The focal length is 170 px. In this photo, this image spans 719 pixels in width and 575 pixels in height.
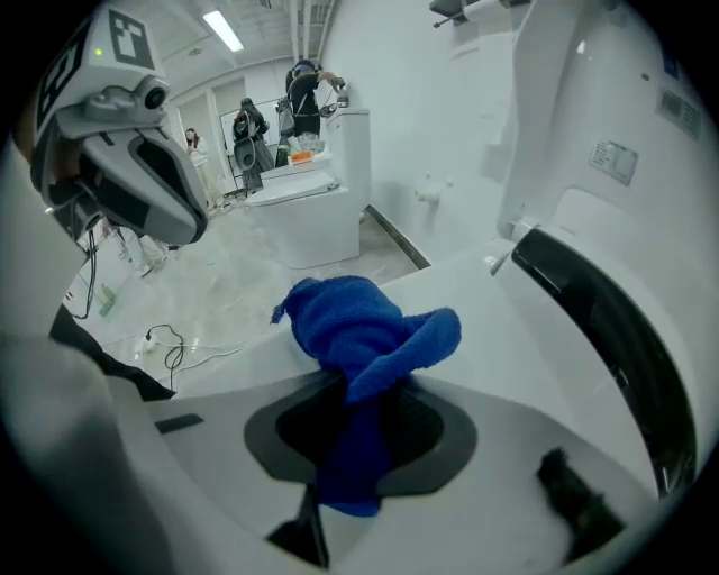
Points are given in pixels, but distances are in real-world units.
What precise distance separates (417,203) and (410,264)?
1.051 ft

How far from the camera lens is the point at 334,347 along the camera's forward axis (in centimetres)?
9.7

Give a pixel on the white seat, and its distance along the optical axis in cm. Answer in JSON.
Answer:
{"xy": [494, 298], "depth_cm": 11.9}

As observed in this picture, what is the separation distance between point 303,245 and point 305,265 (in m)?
0.142

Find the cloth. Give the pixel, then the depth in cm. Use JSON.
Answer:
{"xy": [363, 325], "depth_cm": 9.9}

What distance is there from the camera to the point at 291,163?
3.327 feet

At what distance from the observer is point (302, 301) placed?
11.1cm

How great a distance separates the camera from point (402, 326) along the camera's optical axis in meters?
0.102

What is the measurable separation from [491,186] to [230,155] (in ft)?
13.145

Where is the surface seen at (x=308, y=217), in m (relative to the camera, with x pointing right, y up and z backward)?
(-0.244, 0.316, -0.720)

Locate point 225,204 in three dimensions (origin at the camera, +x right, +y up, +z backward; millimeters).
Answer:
(-2328, 1397, -2262)

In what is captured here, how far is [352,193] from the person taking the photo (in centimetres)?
70.9

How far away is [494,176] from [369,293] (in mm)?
520

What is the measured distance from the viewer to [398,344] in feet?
0.324

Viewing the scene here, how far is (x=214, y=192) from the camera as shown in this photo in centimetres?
221.0

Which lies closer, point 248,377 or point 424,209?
point 248,377

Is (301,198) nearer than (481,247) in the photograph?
No

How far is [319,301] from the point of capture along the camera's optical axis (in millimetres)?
104

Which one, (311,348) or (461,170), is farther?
(461,170)
